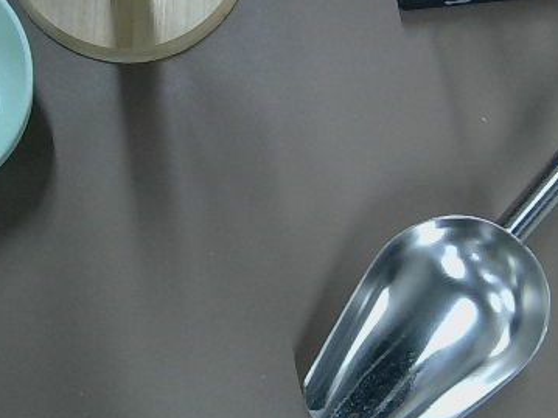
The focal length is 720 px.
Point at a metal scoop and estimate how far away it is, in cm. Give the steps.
Position in the image: (445, 314)
Edge pixels: (432, 220), (545, 333)
Size in the image = sqrt((545 - 432)^2 + (333 - 220)^2) = 160 px
True size: about 8.4 cm
Depth = focal length * true size / size in the image = 720 * 8.4 / 160 = 37.8 cm
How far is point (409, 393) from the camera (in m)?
0.395
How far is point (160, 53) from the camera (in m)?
0.431
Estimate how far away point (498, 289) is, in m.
0.393
